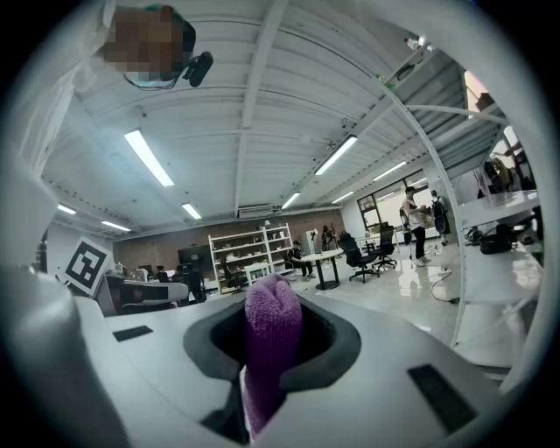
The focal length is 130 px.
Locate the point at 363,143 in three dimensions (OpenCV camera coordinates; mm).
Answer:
(1930, -1858, 2359)

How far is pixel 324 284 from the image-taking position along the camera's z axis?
261.9 cm

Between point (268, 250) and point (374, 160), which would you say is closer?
point (374, 160)

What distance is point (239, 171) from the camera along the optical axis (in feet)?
7.79

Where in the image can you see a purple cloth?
(272, 340)

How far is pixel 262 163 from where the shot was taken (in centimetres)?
254.1

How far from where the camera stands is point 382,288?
1745 millimetres

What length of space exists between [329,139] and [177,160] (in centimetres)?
275.9

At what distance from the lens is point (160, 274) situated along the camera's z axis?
320.3 centimetres

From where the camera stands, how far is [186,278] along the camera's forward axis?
1.91 m

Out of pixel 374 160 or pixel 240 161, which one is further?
pixel 374 160

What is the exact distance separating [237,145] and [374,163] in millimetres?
3875

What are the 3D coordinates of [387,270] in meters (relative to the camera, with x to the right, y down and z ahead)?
(2.451, 0.994, 2.360)

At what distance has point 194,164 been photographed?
1989 mm

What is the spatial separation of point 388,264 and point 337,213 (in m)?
3.59

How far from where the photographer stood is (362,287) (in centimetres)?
207.9

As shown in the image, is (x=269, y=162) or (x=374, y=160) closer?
(x=269, y=162)

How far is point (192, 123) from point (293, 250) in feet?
12.22
